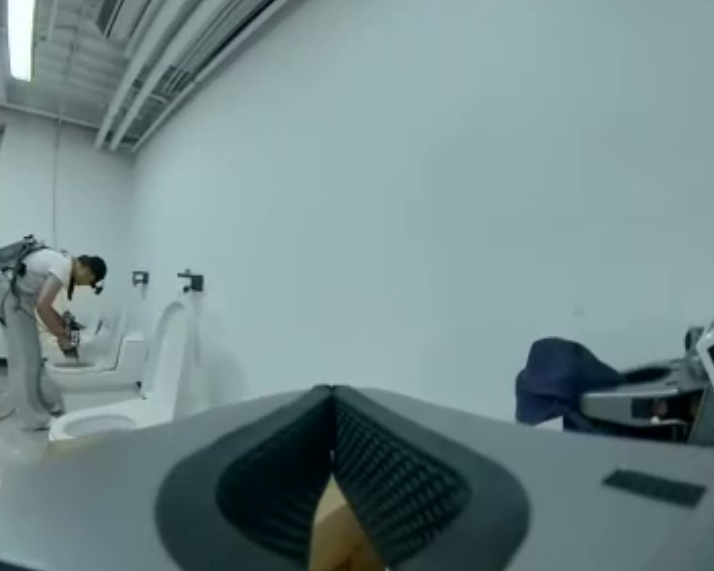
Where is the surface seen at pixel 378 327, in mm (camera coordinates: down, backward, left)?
(121, -892, -62)

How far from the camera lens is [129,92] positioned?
1.823m

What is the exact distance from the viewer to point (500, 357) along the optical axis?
27.13 inches

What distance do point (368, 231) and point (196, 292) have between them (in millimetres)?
1195

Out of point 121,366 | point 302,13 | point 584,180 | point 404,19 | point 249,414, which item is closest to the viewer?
point 249,414

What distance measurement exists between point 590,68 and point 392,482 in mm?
864

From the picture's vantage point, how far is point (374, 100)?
2.881ft

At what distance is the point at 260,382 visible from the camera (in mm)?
1237

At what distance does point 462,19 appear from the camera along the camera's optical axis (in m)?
0.675

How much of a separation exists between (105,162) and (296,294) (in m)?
3.252

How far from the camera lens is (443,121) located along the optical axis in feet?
2.447

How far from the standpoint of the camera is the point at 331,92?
38.79 inches

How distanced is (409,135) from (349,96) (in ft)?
1.016

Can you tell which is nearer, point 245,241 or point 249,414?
point 249,414

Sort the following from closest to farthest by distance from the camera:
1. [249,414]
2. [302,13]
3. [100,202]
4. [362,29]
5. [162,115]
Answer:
[249,414]
[362,29]
[302,13]
[162,115]
[100,202]

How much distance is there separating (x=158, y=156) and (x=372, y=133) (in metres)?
2.318

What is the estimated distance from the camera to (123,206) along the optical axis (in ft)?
8.983

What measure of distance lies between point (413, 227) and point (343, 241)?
0.808 feet

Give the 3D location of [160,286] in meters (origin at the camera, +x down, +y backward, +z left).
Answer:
(0.046, -2.010, 1.437)

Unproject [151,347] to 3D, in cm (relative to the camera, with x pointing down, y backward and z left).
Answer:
(35.3, -139.5, 103.8)

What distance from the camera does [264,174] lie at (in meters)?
1.233

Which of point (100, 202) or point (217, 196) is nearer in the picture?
point (217, 196)

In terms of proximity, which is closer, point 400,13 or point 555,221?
point 555,221
